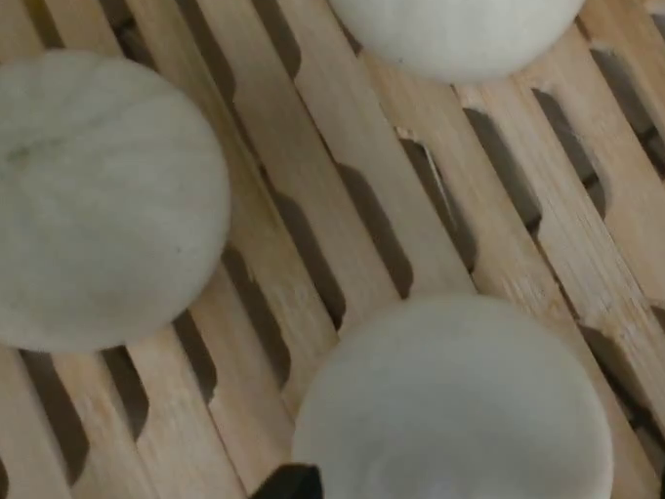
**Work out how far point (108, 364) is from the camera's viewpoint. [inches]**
I'd say 6.9in.

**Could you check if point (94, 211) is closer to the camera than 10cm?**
No.

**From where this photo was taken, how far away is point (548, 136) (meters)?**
I'd say 0.174m.

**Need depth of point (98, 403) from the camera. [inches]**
6.8in or so.

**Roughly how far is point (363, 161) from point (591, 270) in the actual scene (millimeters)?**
Just about 50mm.

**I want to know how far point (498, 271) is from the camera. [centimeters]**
I'd estimate 17.0cm.

